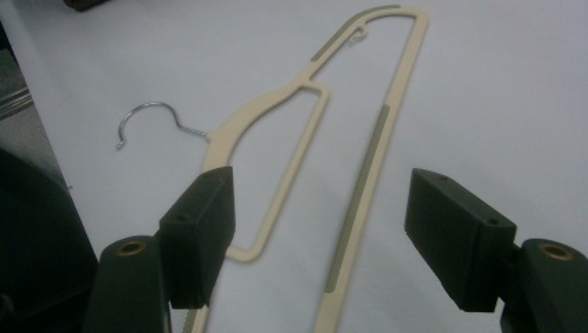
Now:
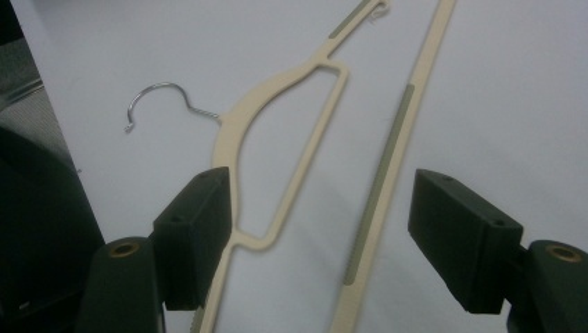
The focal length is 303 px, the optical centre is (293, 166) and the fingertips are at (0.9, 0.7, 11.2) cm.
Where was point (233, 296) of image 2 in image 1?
[221, 305]
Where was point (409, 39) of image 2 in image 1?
[385, 63]
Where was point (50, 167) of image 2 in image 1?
[39, 184]
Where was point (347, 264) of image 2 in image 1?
[328, 273]
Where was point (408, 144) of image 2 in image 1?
[384, 160]
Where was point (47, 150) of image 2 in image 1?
[36, 167]
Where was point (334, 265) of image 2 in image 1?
[316, 275]
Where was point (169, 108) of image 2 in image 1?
[159, 127]
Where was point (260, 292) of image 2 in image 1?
[246, 300]
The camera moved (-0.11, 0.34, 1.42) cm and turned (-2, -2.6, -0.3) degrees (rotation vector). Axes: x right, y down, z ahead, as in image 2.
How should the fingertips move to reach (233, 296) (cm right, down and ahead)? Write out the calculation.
In image 1: (221, 305)
Lens distortion: small
With the camera's turn undone = (221, 305) rotated by (2, 2.6, 0.3) degrees = (236, 291)
Parallax in y = 291 - 296 = -5 px, too small to triangulate
Depth: about 16.9 cm
Right of the camera = (x - centre x) * depth / focal length = (233 - 293) * 16.9 / 303 = -3.3 cm
Down from the camera = (y - centre y) * depth / focal length = (296 - 166) * 16.9 / 303 = 7.3 cm
From the fingertips = (right, down, depth) - fingertips = (-3.3, 7.3, 16.9) - (0.9, 0.7, 11.2) = (-4.2, 6.6, 5.7) cm
Would closing now pinch that exact spot? no
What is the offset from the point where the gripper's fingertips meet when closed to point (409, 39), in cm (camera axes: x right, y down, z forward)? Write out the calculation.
In image 1: (385, 63)
Lens distortion: small
With the camera's turn undone = (385, 63) rotated by (2, 2.6, 0.3) degrees = (402, 50)
Parallax in y = 50 - 39 = 11 px
Pixels from centre = 50 - 166 = -116 px
Depth = (focal length * move down - pixels from centre * move ahead) / parallax = (303 * 0.34 - (-116) * 1.42) / 11 = (103.02 - (-164.72)) / 11 = 267.74 / 11 = 24.3 cm
Right of the camera = (x - centre x) * depth / focal length = (409 - 293) * 24.3 / 303 = 9.3 cm
Down from the camera = (y - centre y) * depth / focal length = (39 - 166) * 24.3 / 303 = -10.2 cm
From the fingertips = (right, down, depth) - fingertips = (9.3, -10.2, 24.3) - (0.9, 0.7, 11.2) = (8.4, -10.9, 13.1) cm
Would closing now pinch that exact spot? no
